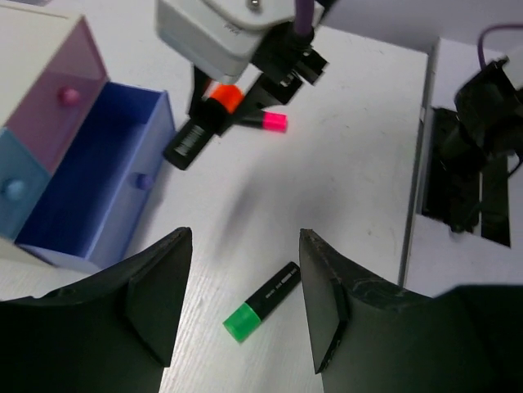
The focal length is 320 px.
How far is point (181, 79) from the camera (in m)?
0.515
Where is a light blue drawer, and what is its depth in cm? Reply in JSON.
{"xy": [24, 179], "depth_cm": 29.2}
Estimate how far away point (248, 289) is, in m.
0.364
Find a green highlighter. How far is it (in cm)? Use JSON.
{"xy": [265, 299], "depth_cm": 34.5}
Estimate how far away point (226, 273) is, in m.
0.371
